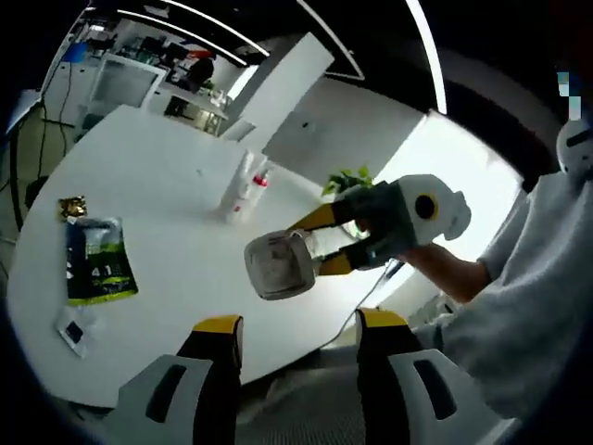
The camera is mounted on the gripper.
(1) Distance from the surface at (228,178) to the surface at (195,205)? Report lengths in metres. No need to be exact.
Solution: 0.3 m
(2) Depth check: is the surface at (228,178) in front of the surface at (455,174) from the camera's point of view?
Solution: yes
(3) how far is the surface at (426,291) from the surface at (299,117) in real life
Report lengths in metres. No need to be exact.
Solution: 3.7 m
(4) i need the depth for the surface at (195,205)
Report lengths in metres. No need to be exact.
Solution: 0.4 m
(5) Depth of the surface at (299,117) from the viewer? Report lengths in metres. No need to be exact.
Solution: 3.5 m
(6) distance camera the surface at (414,168)
Report lengths in metres. No need to be exact.
Solution: 2.3 m
(7) Length of the straight line joining the surface at (397,271) and the surface at (414,168)? Report lengths in metres. No need to be exact.
Solution: 2.1 m
(8) which one is more distant the surface at (397,271) or the surface at (426,291)
Solution: the surface at (426,291)
